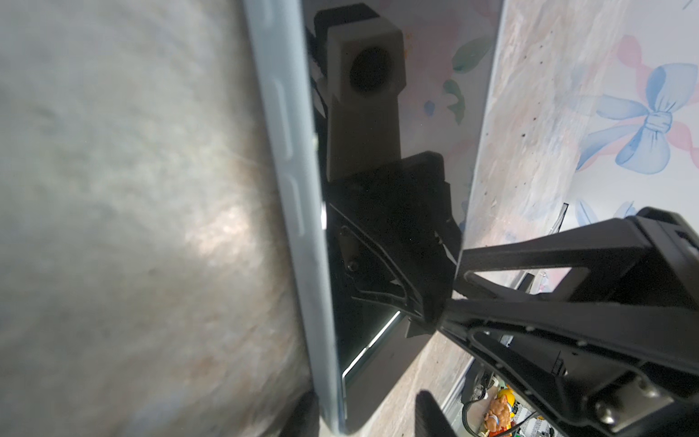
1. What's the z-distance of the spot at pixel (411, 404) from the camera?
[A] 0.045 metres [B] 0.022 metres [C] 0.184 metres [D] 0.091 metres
C
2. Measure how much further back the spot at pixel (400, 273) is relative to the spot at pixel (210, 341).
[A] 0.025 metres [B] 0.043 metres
A
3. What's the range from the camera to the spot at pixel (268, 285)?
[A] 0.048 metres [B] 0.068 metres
B
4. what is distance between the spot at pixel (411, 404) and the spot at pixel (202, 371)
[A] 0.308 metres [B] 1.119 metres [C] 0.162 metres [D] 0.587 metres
C
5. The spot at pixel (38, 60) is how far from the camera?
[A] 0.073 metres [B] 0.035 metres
B
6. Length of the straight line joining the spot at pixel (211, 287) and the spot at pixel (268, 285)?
0.013 metres
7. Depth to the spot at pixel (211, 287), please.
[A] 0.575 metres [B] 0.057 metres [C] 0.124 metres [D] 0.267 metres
B
